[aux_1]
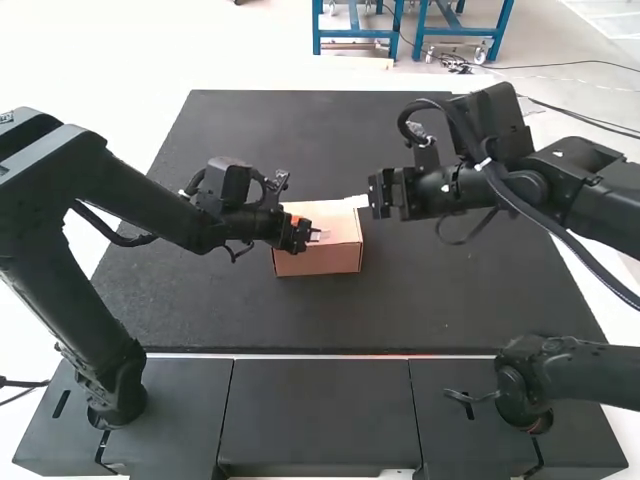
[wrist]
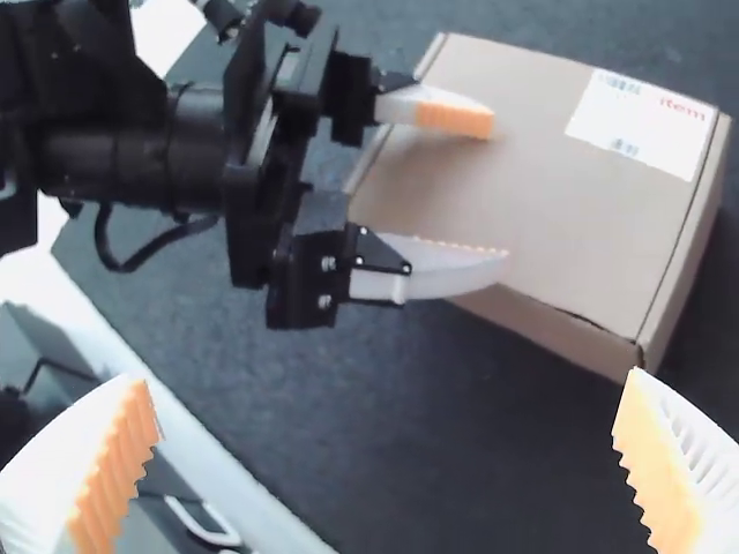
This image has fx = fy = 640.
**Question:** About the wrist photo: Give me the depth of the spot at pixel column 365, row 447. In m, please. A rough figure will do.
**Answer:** 0.38 metres

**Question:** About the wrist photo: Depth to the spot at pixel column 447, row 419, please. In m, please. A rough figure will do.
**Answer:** 0.36 metres

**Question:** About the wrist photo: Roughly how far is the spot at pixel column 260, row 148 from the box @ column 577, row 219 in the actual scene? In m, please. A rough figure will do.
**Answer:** 0.14 metres

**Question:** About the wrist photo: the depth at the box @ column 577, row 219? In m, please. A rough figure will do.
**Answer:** 0.27 metres

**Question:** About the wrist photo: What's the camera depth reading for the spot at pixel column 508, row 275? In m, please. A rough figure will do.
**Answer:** 0.27 metres

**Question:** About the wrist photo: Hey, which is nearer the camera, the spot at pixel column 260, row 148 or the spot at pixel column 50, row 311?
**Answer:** the spot at pixel column 260, row 148

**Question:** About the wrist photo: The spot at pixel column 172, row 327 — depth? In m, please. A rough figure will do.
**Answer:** 0.48 metres

